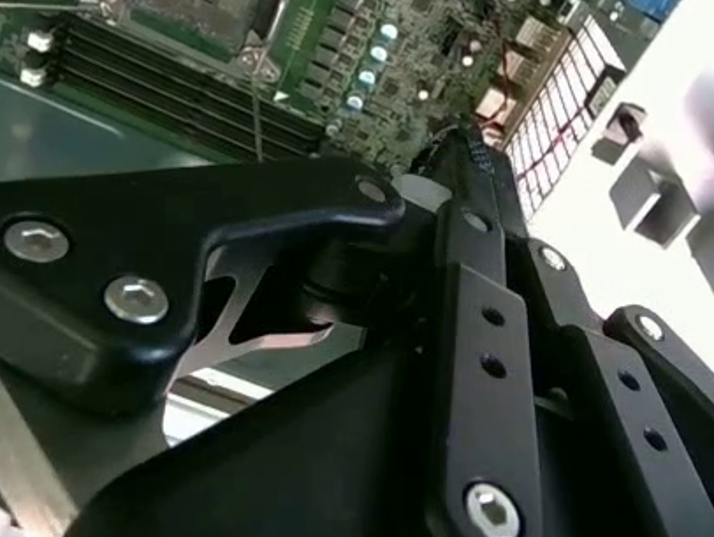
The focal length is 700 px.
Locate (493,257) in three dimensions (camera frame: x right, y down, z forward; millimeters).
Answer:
(23, -2, 114)

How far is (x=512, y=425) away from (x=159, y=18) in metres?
0.32

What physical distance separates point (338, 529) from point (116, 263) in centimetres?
3.9

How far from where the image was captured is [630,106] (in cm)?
19.0

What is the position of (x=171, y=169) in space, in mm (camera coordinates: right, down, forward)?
(-26, -14, 100)

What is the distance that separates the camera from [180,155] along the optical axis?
15.14 inches

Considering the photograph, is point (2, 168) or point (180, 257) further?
point (2, 168)

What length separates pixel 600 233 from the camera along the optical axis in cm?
41.0

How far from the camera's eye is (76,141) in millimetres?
357

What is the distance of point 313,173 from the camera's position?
11.5 cm

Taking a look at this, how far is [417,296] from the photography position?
0.364 ft

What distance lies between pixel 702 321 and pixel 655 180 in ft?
0.42

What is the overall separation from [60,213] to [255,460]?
0.127ft

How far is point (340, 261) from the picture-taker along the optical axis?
0.364 feet

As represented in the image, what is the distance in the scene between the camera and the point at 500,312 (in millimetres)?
98

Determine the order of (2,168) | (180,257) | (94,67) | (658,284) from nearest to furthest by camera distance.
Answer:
(180,257) → (2,168) → (94,67) → (658,284)

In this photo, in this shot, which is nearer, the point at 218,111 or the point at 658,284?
the point at 218,111

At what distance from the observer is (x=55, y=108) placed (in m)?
0.37

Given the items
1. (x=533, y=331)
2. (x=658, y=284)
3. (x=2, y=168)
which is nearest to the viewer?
(x=533, y=331)

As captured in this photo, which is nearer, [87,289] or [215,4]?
[87,289]

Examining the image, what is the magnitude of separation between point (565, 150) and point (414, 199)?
0.388 feet

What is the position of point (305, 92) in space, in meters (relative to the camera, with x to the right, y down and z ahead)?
(-0.026, -0.090, 0.353)
